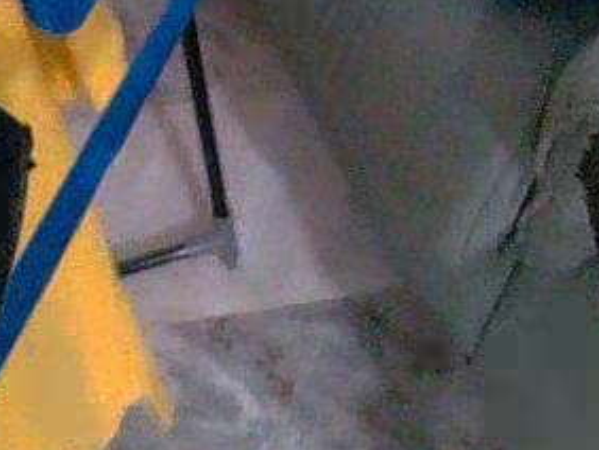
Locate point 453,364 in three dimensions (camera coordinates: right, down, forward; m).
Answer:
(0.150, 0.132, 0.852)

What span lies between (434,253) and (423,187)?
5.6 cm

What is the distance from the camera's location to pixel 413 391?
840 mm

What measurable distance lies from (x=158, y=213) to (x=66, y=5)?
2.456ft

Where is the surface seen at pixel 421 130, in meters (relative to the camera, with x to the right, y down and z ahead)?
(0.083, -0.064, 0.573)

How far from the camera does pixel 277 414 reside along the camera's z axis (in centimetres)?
83.0

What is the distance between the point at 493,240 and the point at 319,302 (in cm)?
33.6

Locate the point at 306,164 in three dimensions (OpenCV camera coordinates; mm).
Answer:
(10, -69, 954)

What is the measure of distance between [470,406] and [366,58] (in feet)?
1.22

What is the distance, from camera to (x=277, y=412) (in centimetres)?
83.1

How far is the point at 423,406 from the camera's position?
83.4 centimetres

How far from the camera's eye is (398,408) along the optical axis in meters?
0.83

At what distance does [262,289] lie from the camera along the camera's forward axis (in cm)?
88.7

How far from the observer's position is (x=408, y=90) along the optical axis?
22.75 inches

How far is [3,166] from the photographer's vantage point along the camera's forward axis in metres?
0.09

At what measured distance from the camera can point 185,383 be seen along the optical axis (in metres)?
0.84
